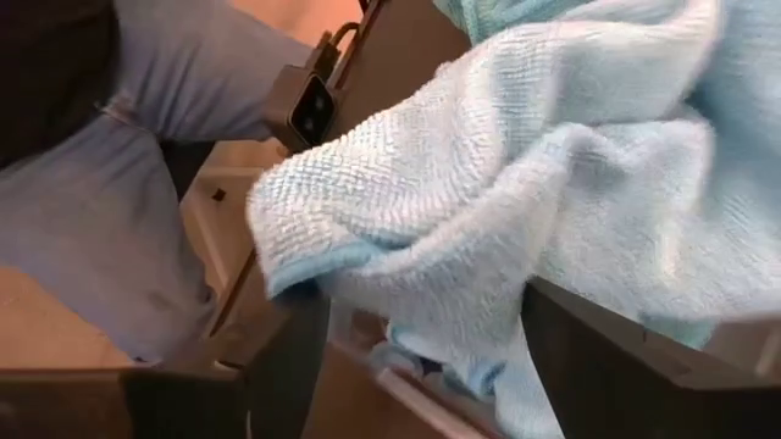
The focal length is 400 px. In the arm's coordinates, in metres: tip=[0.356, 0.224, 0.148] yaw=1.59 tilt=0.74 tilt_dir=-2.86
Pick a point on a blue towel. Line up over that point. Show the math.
Blue towel: pixel (574, 165)
Spot straight below the gripper: (431, 290)
Offset right in the picture ≈ 0.040 m
Offset up in the picture ≈ 0.030 m
Picture right, in the arm's axes = (cos(yaw), sin(yaw)) = (cos(1.59), sin(1.59)) = (-0.019, 1.000)
Picture up, in the arm's axes = (-sin(yaw), cos(yaw)) = (-1.000, -0.019)
Move = offset right × picture right + offset up × picture up = 0.040 × (-0.019, 1.000) + 0.030 × (-1.000, -0.019) = (-0.031, 0.039) m
Goal = tip + move = (0.356, 0.224) + (-0.031, 0.039) = (0.325, 0.263) m
Distance to move = √((-0.031)² + 0.039²) = 0.050 m
Already lined up (within 0.02 m)? 0.050 ≥ 0.02, so no
